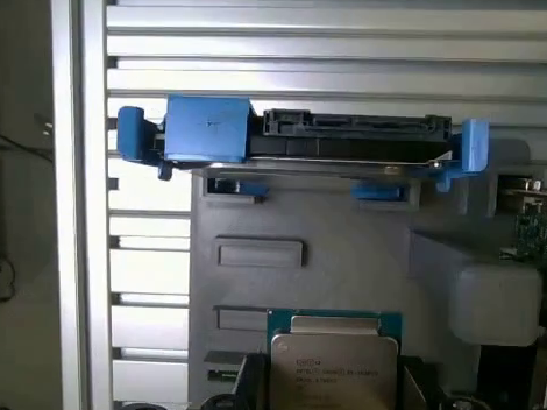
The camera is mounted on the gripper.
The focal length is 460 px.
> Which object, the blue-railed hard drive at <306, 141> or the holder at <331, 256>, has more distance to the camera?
Comparing the holder at <331, 256> and the blue-railed hard drive at <306, 141>, the more distant object is the holder.
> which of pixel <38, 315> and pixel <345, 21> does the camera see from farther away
Between pixel <38, 315> and pixel <345, 21>, the one lying at greater depth is pixel <38, 315>.
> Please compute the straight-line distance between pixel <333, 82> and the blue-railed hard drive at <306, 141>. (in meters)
The direct distance between pixel <333, 82> and the blue-railed hard drive at <306, 141> works out to 0.166 meters.
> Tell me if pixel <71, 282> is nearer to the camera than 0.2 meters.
nope
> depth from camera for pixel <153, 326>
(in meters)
Pixel <153, 326> has a depth from the camera of 0.317 meters.
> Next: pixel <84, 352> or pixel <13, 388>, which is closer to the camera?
When pixel <84, 352> and pixel <13, 388> are compared by distance to the camera, the closer is pixel <84, 352>.
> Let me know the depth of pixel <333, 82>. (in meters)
Seen from the camera, pixel <333, 82> lies at a depth of 0.301 meters.
